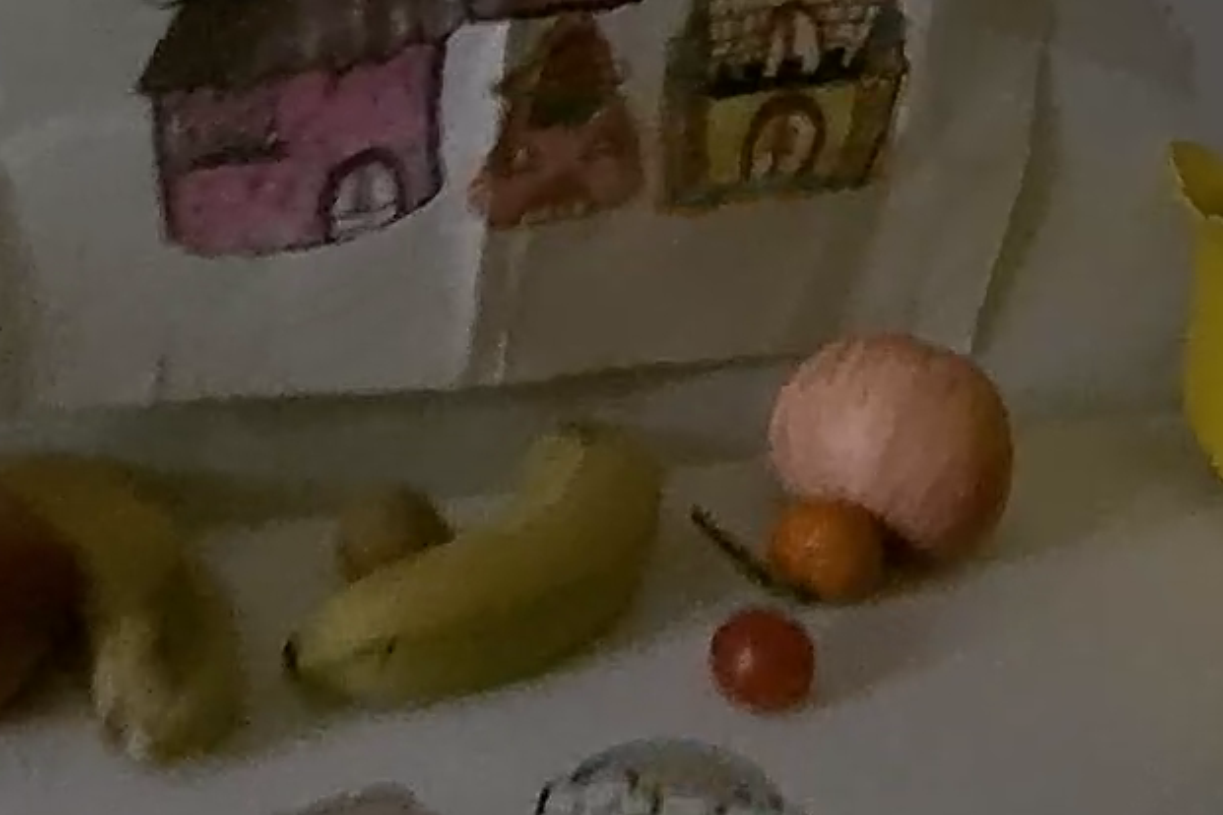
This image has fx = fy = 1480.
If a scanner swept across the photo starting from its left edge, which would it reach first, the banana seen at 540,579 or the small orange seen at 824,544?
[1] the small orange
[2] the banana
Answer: 2
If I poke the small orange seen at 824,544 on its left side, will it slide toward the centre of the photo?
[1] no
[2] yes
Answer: 1
